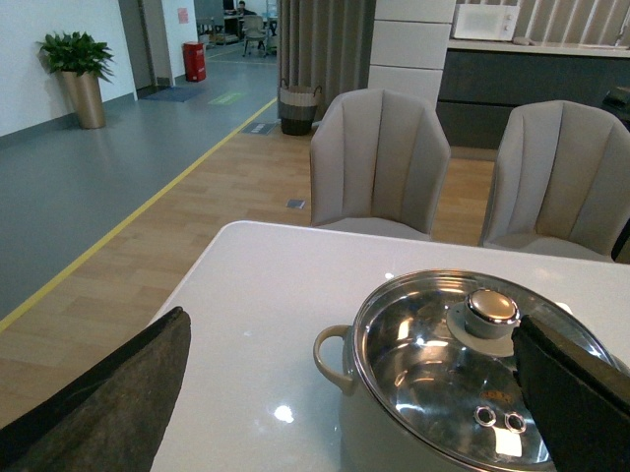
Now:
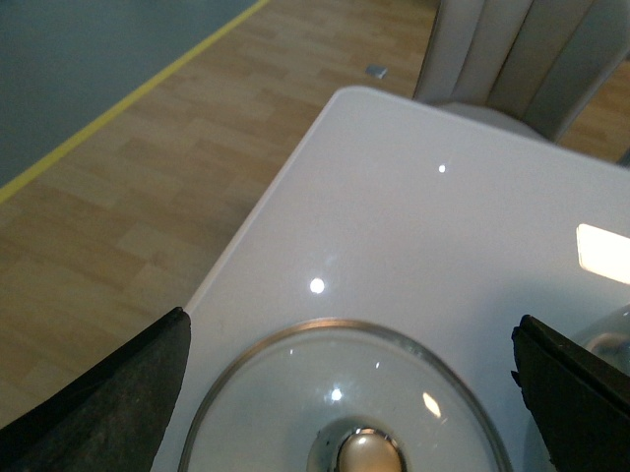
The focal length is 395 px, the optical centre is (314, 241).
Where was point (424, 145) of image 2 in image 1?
[286, 252]
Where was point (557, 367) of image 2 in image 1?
on the gripper
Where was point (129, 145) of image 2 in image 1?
[75, 303]
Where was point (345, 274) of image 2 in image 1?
[219, 348]
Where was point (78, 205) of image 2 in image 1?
[22, 368]
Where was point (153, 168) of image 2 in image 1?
[98, 320]
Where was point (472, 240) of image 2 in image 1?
[317, 309]
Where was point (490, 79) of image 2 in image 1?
[367, 196]
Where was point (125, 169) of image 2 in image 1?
[71, 326]
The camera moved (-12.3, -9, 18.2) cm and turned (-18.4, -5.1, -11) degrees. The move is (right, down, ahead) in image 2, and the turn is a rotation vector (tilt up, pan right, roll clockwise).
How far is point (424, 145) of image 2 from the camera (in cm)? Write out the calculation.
Match in image 1: (286, 252)
Lens distortion: small
Corrected for the turn = (286, 252) rotated by (18.4, 5.1, 11) degrees = (332, 120)
Disparity in x = 332 − 424 = -92 px
Pixels from centre = 332 − 314 = 18 px
Depth = (focal length × move right − pixels from centre × move ahead) ÷ disparity = (395 × (-12.3) − 18 × 18.2) ÷ (-92) = (-4858.5 − 327.6) ÷ (-92) = -5186.1 ÷ (-92) = 56.4 cm
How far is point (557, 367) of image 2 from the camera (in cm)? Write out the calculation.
Match in image 1: it moves with the camera, so can't triangulate
Estimated depth ≈ 8.2 cm
